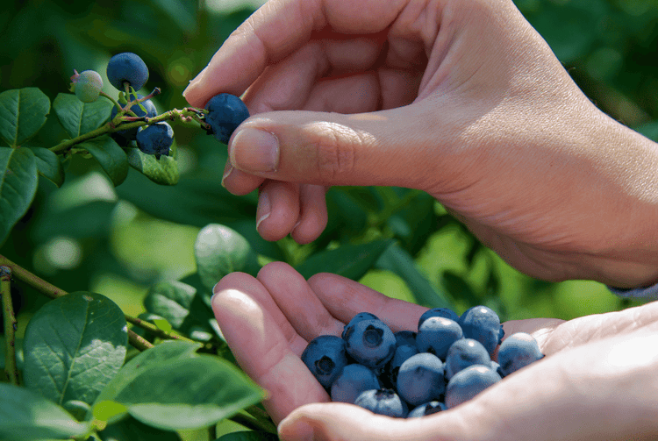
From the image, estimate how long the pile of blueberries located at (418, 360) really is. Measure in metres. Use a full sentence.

The actual length of the pile of blueberries located at (418, 360) is close to 0.071 m.

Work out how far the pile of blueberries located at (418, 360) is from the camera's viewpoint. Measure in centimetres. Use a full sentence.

The camera sees the pile of blueberries located at (418, 360) at a depth of 20.7 cm.

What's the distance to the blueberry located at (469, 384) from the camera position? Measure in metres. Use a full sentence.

In this image, the depth of the blueberry located at (469, 384) is roughly 0.190 m.

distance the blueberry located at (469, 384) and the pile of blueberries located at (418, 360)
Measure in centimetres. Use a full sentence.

The vector from the blueberry located at (469, 384) to the pile of blueberries located at (418, 360) has a length of 2.1 cm.

